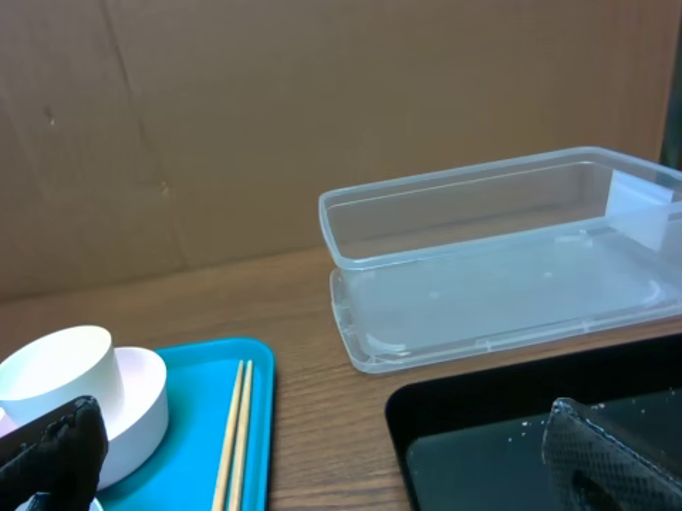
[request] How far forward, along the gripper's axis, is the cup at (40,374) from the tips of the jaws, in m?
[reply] 0.183 metres from the fingertips.
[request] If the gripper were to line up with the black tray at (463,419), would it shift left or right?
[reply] That's right.
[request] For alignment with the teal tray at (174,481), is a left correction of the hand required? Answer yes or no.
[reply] yes
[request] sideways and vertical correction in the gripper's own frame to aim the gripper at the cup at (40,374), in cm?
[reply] Shift 19.9 centimetres left and 13.8 centimetres down.
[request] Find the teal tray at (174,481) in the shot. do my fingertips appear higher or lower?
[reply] In the shot, the fingertips appear higher than the teal tray at (174,481).
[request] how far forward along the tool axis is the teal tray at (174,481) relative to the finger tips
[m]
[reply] Approx. 0.150 metres.
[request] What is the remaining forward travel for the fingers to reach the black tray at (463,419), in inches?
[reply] About 6.7 inches, forward only.
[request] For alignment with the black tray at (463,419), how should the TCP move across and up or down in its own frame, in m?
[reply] You'd move 0.097 metres right and 0.165 metres down.
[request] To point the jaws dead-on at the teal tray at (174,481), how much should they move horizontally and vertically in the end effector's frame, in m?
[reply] Go 0.103 metres left and 0.203 metres down.
